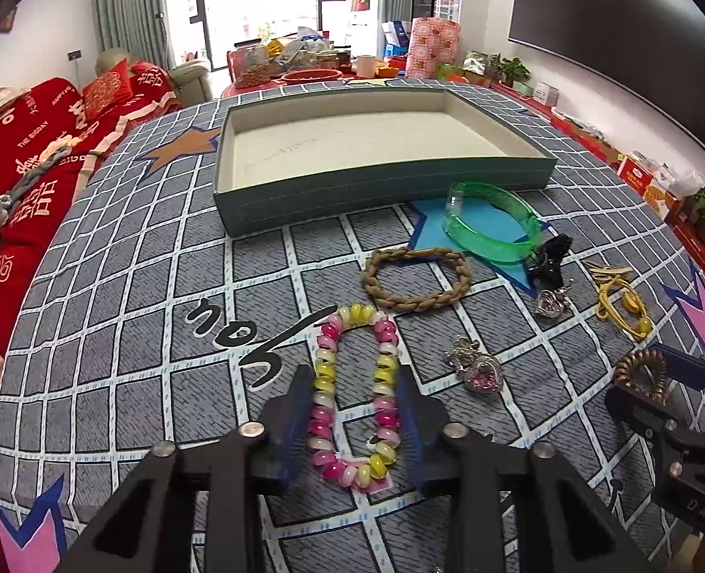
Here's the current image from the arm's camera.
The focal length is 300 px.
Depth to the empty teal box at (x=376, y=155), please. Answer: 0.249m
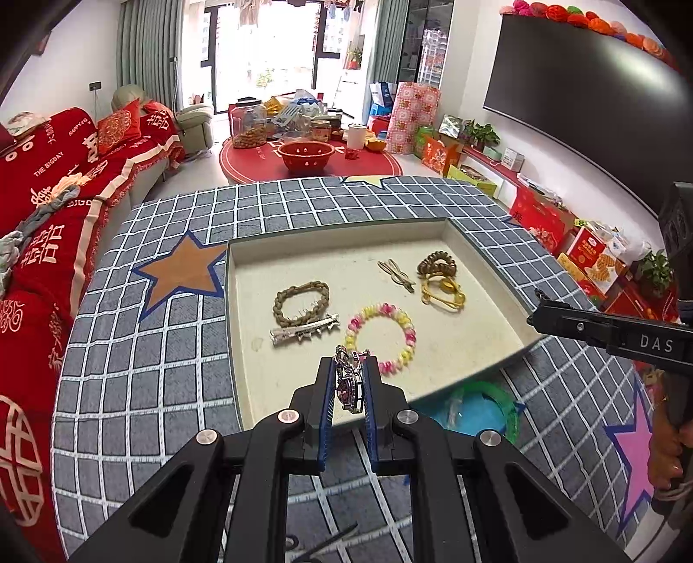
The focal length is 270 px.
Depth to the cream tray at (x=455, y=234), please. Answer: 0.339m
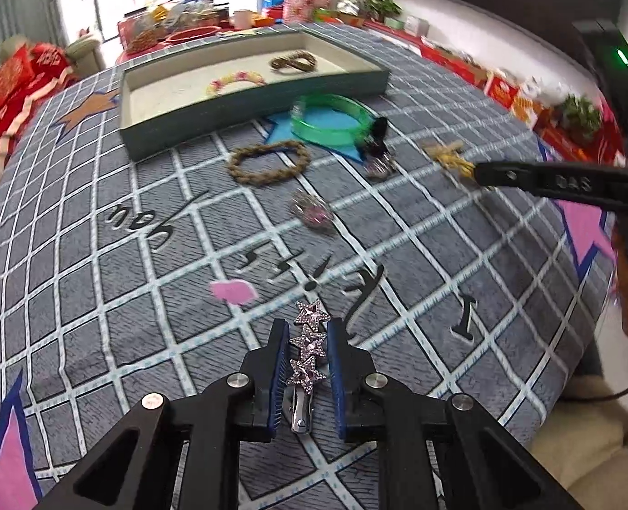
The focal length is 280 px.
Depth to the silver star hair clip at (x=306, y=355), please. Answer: 0.119m
